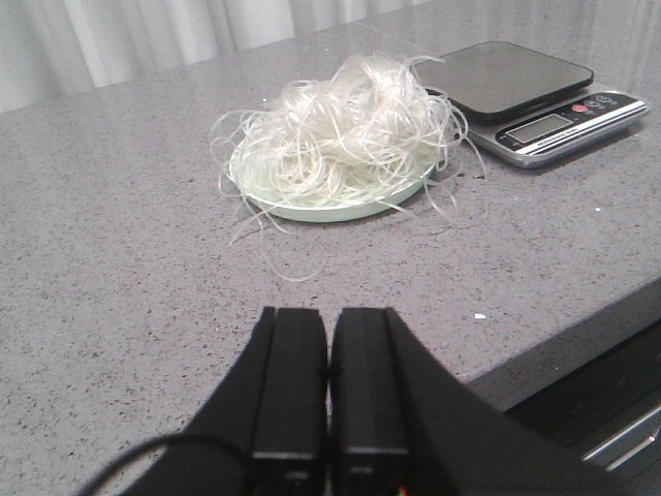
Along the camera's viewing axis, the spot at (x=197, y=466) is 6.5cm out.
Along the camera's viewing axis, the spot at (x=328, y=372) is 9.7cm out.
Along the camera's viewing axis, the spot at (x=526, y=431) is 6.8cm out.
